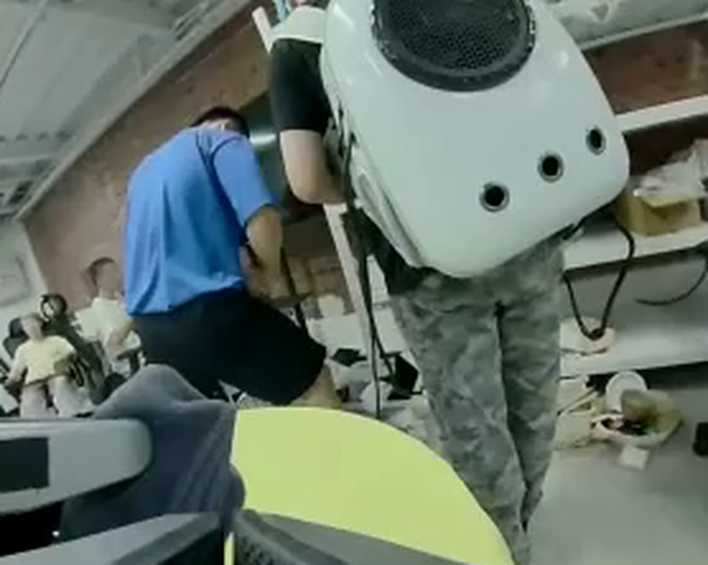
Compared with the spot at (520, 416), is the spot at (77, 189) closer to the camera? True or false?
False
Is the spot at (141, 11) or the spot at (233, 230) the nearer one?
spot at (233, 230)
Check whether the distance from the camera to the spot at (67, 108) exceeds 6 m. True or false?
False
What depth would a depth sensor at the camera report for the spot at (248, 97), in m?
2.60
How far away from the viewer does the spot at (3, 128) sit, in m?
2.75
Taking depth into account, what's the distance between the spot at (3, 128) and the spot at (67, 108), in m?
0.70
